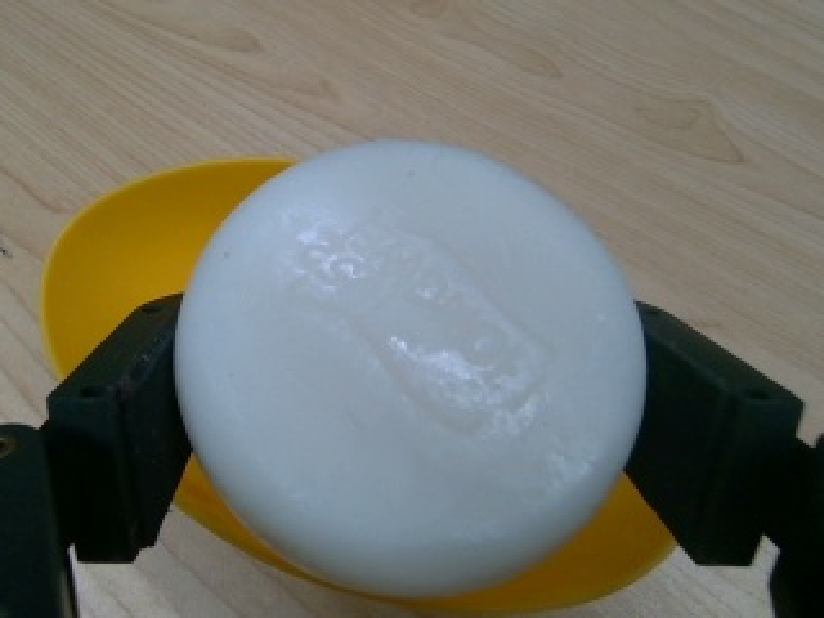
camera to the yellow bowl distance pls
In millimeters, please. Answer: 122 mm
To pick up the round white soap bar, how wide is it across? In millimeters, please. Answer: 57 mm
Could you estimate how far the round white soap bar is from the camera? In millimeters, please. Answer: 67 mm
